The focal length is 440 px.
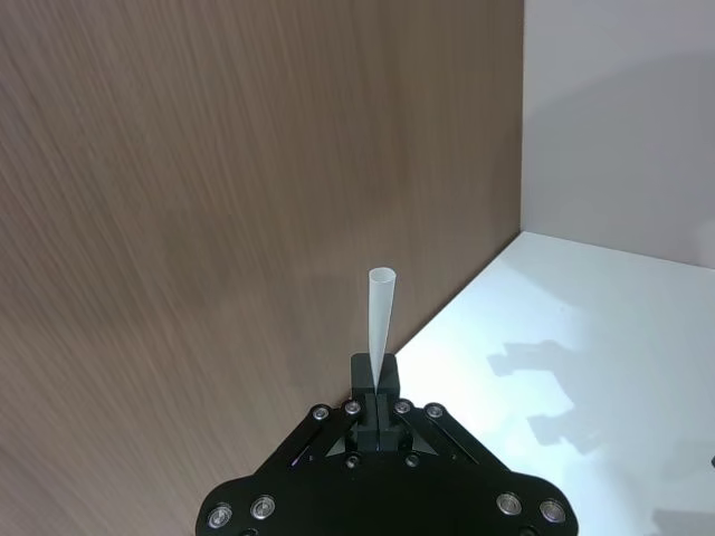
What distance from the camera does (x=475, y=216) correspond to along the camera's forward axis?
2.069 ft

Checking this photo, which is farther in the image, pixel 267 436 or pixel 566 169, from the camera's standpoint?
pixel 566 169

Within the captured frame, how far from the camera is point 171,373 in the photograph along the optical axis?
0.33 meters

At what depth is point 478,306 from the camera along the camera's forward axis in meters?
0.61

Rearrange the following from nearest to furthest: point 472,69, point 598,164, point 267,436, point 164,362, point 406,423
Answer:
point 406,423 → point 164,362 → point 267,436 → point 472,69 → point 598,164

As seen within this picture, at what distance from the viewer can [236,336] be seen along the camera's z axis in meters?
0.37

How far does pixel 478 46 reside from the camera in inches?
20.85

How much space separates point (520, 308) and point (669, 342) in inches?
6.66

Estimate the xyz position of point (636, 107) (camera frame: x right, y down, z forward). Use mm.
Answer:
(358, -209, 557)

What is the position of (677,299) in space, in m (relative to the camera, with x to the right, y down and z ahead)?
(0.411, 0.037, 0.556)

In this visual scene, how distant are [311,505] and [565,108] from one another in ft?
2.13

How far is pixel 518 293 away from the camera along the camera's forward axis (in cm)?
62.0

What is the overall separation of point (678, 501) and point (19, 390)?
1.580 feet

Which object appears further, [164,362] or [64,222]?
[164,362]

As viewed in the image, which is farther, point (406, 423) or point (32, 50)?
point (32, 50)

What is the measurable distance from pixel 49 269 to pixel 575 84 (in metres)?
0.64

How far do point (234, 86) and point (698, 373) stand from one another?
524mm

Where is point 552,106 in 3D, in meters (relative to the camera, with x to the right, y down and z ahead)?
(0.281, -0.235, 0.626)

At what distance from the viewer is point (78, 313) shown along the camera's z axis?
0.888 ft

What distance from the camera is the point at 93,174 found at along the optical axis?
0.846 ft

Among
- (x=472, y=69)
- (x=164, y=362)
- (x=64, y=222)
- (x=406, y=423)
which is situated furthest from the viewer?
(x=472, y=69)

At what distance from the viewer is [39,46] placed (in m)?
0.23

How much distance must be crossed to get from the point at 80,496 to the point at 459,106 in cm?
52.8
